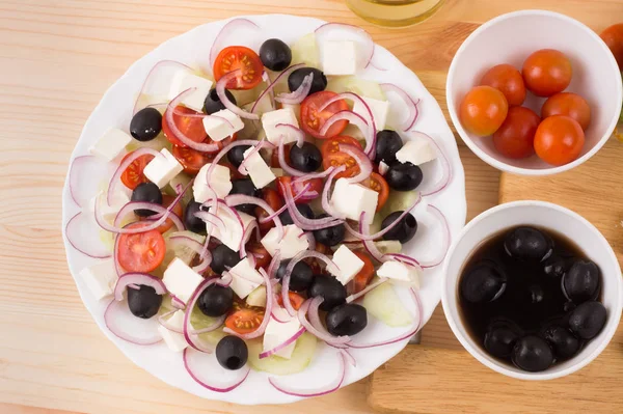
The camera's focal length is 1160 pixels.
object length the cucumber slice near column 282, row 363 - 4.3cm
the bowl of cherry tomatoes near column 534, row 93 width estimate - 11.5cm
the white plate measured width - 25.8cm
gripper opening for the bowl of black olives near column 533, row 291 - 11.1cm
